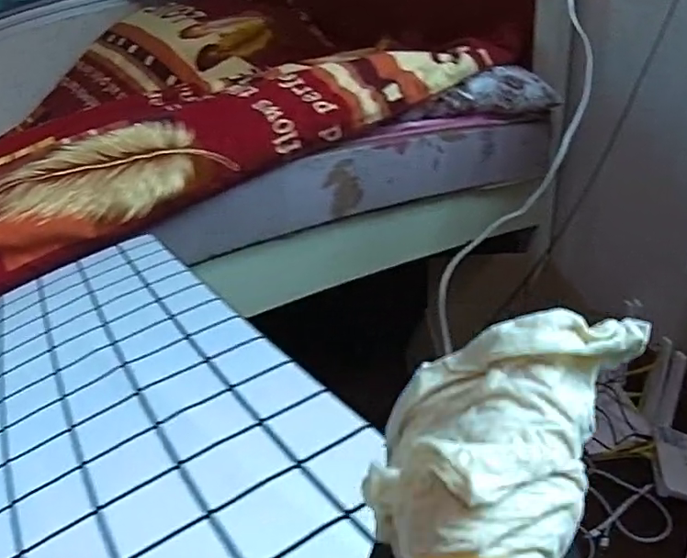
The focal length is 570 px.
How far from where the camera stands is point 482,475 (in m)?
0.094

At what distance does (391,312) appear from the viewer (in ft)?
3.785

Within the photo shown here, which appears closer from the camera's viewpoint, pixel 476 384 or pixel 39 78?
pixel 476 384

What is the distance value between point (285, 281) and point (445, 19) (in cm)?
69.5

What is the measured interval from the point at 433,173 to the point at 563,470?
0.786 metres

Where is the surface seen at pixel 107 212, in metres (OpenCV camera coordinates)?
(-0.261, -0.084, 0.585)

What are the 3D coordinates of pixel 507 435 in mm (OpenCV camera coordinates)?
(31, 30, 102)

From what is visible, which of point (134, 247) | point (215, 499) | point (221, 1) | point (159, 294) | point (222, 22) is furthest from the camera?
point (221, 1)

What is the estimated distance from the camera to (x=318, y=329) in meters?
1.222

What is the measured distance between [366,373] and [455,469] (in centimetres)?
97.3

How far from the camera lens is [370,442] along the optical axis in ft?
0.799

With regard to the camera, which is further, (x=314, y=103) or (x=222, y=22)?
(x=222, y=22)

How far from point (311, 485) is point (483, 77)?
2.586 feet

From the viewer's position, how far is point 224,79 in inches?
45.96

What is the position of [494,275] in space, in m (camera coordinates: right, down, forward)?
(0.280, -0.009, 1.032)

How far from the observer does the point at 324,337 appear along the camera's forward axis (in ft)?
3.927

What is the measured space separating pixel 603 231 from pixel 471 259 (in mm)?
254

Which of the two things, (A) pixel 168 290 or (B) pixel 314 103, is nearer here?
(A) pixel 168 290

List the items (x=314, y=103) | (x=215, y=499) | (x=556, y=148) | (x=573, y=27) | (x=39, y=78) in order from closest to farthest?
(x=215, y=499) < (x=314, y=103) < (x=573, y=27) < (x=556, y=148) < (x=39, y=78)

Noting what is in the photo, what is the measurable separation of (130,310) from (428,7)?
1.004 m

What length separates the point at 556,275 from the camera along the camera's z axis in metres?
0.962

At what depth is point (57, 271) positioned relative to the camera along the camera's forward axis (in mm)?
542

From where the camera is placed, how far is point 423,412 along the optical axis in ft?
0.383
